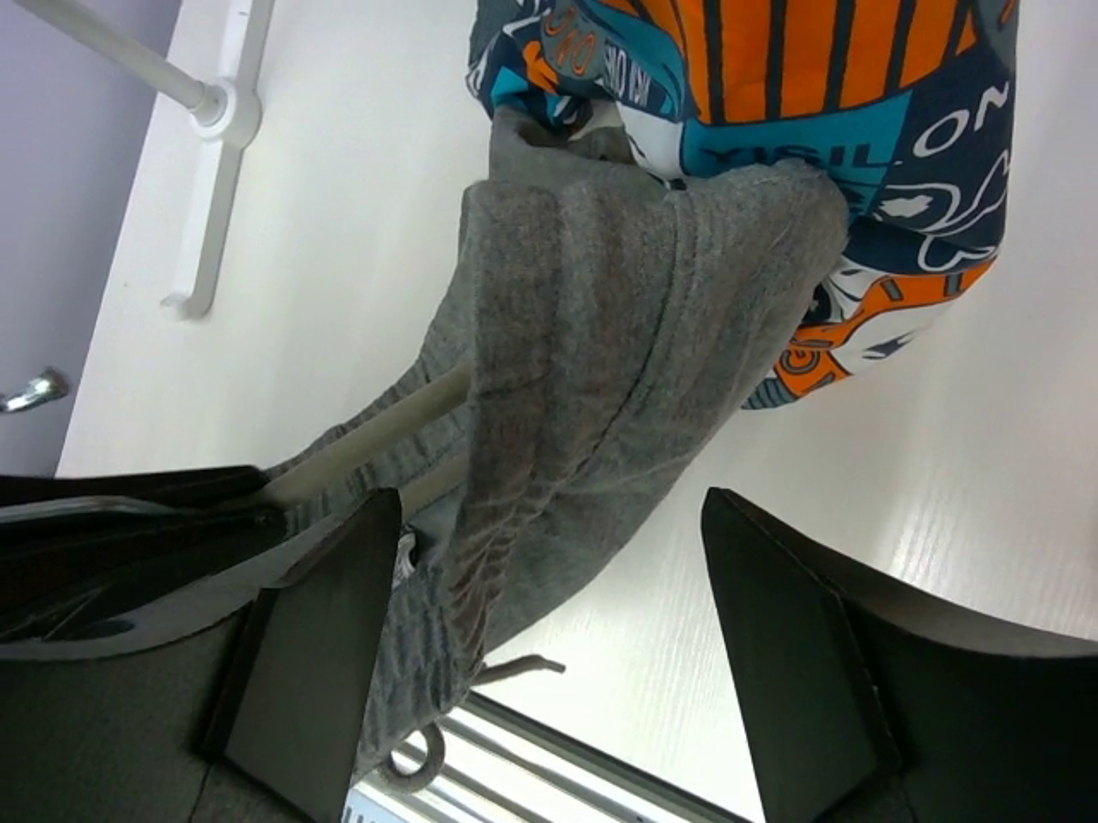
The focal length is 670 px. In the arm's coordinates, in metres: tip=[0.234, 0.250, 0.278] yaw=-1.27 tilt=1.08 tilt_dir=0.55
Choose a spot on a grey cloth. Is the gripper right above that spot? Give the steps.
Grey cloth: pixel (601, 343)
Where the gripper would land: (642, 512)
Error right in the image ≈ 0.013 m, after correcting for the viewing angle (in raw pixels, the point is left of the landing spot)
Error up in the image ≈ 0.036 m
Image right, in the arm's axes = (cos(yaw), sin(yaw)) = (cos(-1.27), sin(-1.27)) = (0.296, -0.955)
Image up, in the arm's axes = (-sin(yaw), cos(yaw)) = (0.955, 0.296)
Move = error right · image right + error up · image up = 0.013 · (0.296, -0.955) + 0.036 · (0.955, 0.296) = (0.038, -0.002) m
Goal = tip + move = (0.234, 0.250) + (0.038, -0.002) = (0.272, 0.248) m
Length of the move = √(0.038² + (-0.002)²) = 0.038 m
Lined up (within 0.02 m)? 0.038 ≥ 0.02, so no
